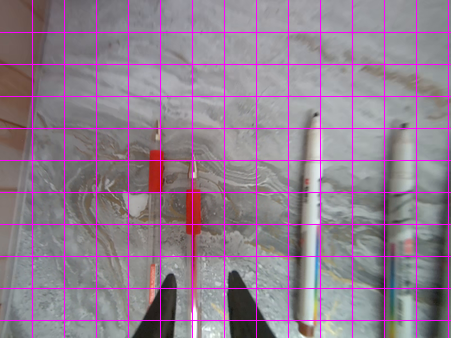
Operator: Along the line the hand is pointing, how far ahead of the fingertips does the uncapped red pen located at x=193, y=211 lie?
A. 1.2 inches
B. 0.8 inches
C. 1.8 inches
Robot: C
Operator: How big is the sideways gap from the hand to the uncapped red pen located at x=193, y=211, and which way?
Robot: Left 0.2 inches
